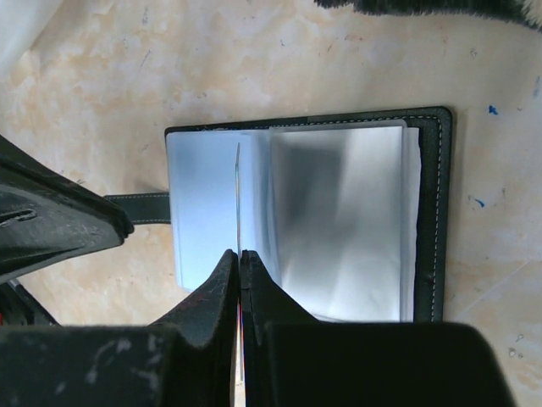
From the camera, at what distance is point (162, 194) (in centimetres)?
24.2

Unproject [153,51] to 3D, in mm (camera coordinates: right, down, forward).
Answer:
(-73, -94, 224)

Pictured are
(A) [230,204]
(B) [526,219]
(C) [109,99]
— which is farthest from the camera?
(C) [109,99]

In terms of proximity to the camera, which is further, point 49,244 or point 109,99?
point 109,99

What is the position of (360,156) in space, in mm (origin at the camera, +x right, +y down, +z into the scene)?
(37, -19, 154)

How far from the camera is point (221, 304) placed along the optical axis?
0.287ft

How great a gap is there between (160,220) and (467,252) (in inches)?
7.11

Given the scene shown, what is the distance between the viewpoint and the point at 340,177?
0.161m

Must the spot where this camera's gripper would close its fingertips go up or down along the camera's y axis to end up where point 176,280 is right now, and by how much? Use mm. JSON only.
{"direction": "down", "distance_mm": 28}

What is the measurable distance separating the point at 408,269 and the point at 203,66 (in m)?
0.150

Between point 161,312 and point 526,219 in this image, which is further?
point 161,312

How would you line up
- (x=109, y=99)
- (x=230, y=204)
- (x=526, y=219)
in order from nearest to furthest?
(x=526, y=219) < (x=230, y=204) < (x=109, y=99)

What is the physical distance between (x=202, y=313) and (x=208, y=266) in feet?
0.432

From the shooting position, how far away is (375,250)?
0.159 metres

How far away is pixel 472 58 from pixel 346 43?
5.0cm

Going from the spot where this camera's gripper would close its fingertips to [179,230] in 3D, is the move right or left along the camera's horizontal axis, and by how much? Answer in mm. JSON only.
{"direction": "left", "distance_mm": 44}

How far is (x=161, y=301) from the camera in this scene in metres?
0.268

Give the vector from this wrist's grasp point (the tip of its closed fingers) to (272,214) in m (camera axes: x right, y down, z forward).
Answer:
(0.012, -0.016, 0.035)

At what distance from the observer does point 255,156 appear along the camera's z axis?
0.182 m

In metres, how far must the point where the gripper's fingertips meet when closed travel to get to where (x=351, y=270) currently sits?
0.052

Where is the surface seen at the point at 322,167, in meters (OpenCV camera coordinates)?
(0.022, -0.016, 0.164)

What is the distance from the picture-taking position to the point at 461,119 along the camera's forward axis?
5.59 inches

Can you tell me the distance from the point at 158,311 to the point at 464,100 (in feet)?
0.783

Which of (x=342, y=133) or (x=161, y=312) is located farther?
(x=161, y=312)

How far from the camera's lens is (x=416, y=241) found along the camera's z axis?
5.95 inches

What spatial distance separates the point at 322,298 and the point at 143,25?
0.194m

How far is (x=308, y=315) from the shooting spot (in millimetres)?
82
